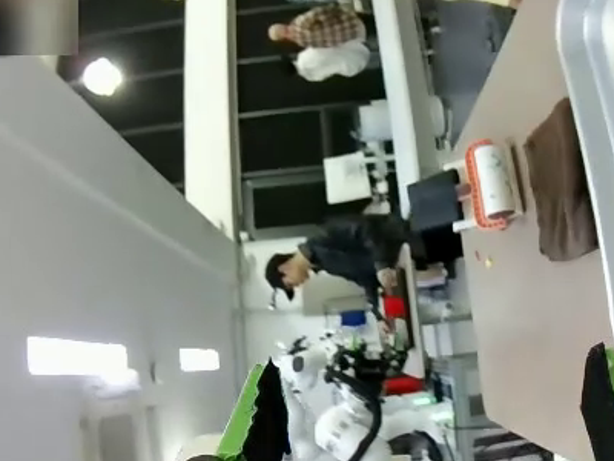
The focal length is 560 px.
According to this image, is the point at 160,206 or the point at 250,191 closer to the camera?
the point at 160,206

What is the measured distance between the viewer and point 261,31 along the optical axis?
22.262 ft

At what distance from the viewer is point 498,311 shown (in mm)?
962

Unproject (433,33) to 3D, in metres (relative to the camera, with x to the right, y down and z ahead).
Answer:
(1.152, -1.793, 4.801)

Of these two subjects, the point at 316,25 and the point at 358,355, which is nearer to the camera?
the point at 358,355

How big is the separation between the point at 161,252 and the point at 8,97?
214.4 centimetres

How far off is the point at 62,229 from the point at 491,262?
2.508m

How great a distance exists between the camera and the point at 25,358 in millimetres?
2329

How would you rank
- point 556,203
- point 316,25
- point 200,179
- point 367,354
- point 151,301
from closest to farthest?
point 556,203
point 367,354
point 151,301
point 316,25
point 200,179

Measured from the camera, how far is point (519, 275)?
31.92 inches

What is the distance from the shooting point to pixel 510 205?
0.753 metres

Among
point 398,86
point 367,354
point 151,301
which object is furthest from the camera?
point 151,301

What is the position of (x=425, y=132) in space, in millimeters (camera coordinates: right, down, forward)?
(444, -363, 2039)

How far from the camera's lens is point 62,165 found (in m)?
2.932

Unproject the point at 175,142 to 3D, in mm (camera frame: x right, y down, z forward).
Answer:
(-1551, -1030, 6426)

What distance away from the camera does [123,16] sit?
6452 mm

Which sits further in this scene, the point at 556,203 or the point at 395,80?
the point at 395,80

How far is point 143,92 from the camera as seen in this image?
6.435 metres

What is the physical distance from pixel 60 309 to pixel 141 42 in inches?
183.79

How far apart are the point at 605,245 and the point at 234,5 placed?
23.090 feet

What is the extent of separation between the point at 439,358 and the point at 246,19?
5.484 meters

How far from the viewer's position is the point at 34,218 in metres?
2.599

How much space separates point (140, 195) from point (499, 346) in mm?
3530
